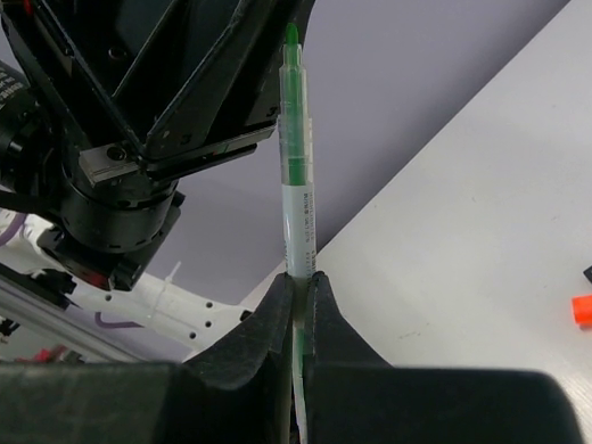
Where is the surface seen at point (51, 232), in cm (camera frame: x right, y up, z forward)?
(-16.1, -0.7, 30.2)

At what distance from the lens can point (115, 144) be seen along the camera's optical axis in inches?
6.11

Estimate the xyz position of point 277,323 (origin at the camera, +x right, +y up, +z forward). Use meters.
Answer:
(-0.004, -0.023, 0.099)

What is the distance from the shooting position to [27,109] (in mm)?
223

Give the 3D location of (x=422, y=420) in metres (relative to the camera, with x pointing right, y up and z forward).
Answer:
(0.009, -0.014, 0.031)

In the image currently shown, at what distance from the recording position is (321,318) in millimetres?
103

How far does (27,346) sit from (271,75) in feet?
4.531

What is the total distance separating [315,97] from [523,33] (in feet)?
1.297

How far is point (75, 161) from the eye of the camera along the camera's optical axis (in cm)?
20.5

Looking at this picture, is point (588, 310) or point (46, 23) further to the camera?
point (588, 310)

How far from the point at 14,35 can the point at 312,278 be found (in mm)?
143

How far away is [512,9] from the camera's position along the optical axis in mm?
736

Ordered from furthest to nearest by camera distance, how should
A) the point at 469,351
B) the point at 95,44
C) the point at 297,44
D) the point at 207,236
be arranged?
the point at 207,236 → the point at 469,351 → the point at 95,44 → the point at 297,44

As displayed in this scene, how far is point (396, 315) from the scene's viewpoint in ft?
1.779

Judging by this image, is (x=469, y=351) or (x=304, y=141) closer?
(x=304, y=141)

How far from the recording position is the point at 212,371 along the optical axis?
72 millimetres

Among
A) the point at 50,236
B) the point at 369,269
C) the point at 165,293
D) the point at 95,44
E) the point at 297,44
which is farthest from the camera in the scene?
the point at 369,269

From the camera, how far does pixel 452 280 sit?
0.517 metres

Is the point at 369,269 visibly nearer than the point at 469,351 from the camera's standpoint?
No

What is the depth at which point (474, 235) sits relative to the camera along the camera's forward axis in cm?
53.7

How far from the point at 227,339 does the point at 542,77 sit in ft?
2.283

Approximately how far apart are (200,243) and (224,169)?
12.9 cm

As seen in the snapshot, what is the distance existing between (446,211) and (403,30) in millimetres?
306
